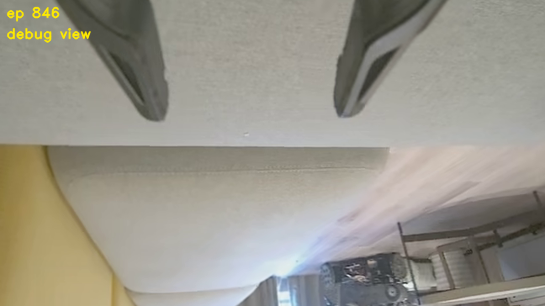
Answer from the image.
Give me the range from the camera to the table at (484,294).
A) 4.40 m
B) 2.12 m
B)
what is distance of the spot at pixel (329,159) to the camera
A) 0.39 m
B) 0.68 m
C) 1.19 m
B)
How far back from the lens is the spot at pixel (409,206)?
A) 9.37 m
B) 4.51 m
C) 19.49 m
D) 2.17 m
D)
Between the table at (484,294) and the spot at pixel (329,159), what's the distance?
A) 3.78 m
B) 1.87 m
B)
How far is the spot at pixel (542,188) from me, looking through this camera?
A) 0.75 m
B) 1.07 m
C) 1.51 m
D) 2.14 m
D)
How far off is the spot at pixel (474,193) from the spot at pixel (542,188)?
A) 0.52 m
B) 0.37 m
B)
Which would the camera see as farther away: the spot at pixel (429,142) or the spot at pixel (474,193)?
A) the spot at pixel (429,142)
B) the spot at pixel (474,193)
B)
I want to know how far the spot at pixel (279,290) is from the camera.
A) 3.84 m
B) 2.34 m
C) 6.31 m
A)
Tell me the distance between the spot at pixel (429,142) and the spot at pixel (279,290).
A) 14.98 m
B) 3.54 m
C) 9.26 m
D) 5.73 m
B)
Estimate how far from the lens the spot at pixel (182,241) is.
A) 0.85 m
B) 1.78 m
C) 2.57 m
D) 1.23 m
A)
